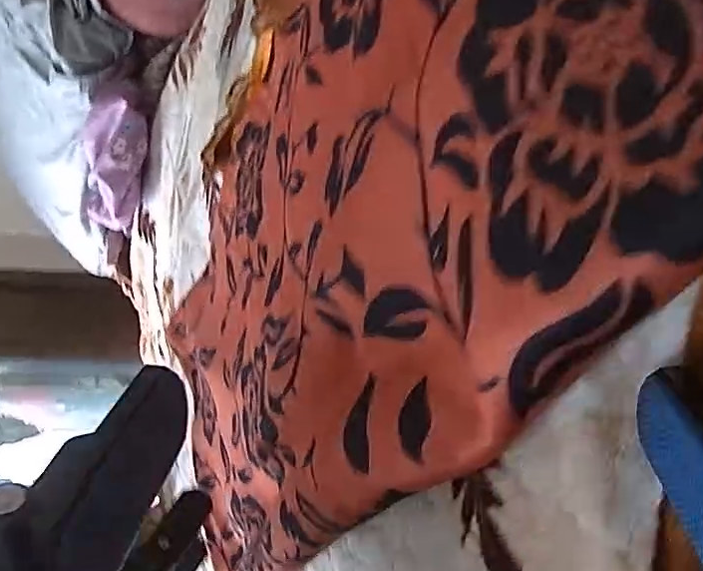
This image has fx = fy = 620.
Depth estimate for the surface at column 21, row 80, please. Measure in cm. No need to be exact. 85cm
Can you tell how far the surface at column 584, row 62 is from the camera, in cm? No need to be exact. 10cm
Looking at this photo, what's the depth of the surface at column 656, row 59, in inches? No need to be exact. 3in
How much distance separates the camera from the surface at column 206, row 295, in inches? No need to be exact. 17in
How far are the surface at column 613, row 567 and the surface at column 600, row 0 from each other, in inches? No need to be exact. 5in
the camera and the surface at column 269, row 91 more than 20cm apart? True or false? True
